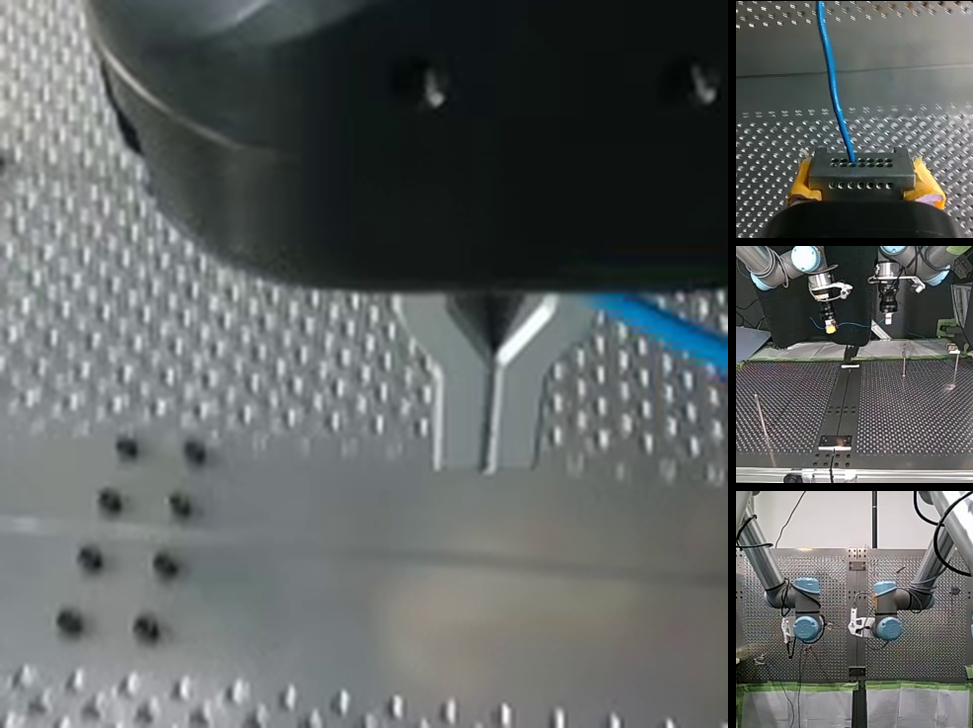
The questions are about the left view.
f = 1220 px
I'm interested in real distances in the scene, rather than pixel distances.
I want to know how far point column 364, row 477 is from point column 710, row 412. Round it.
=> Going straight from point column 364, row 477 to point column 710, row 412 covers 16 cm.
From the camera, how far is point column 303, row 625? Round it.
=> The camera is separated from point column 303, row 625 by 48 cm.
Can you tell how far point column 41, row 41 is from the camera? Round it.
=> From the viewpoint of this photo, point column 41, row 41 is 77 cm away.
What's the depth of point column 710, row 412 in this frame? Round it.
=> Measured from the camera, point column 710, row 412 is 55 cm away.
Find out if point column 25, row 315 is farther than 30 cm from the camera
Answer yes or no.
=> Yes.
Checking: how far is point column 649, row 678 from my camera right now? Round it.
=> Seen from the camera, point column 649, row 678 lies at a depth of 46 cm.
